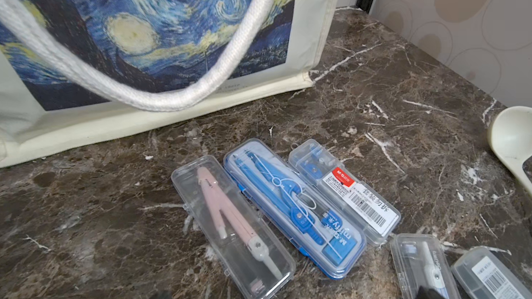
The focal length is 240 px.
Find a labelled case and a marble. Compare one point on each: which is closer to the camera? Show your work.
Labelled case: pixel (319, 167), depth ~ 25.8 cm
Marble: pixel (74, 235), depth ~ 19.8 cm
Compare the depths: 19.8 < 25.8
Closer: marble
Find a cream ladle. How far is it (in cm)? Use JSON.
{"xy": [519, 129], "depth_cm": 32.4}
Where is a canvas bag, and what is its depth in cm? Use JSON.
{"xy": [146, 11], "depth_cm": 16.6}
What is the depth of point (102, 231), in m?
0.20
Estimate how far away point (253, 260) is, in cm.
19.4
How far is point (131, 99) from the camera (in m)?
0.14
